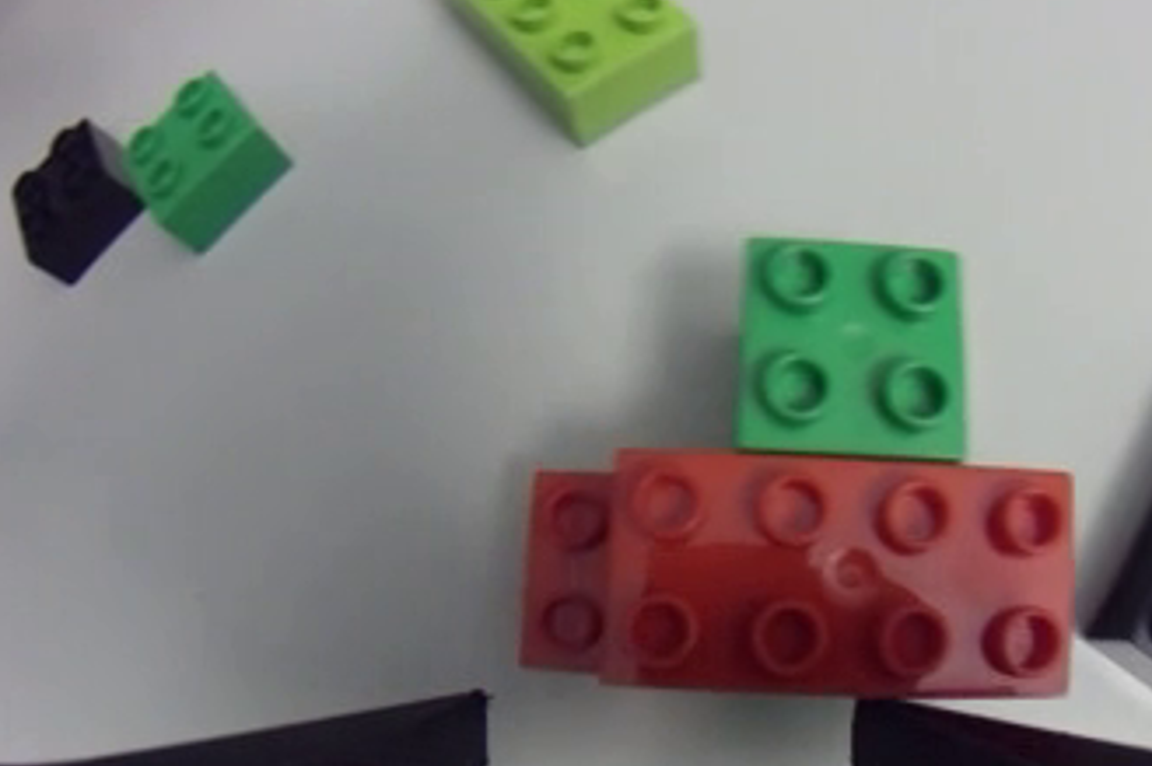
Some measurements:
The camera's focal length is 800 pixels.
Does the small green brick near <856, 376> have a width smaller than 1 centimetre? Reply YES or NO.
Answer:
NO
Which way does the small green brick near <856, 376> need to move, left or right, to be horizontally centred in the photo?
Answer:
Left
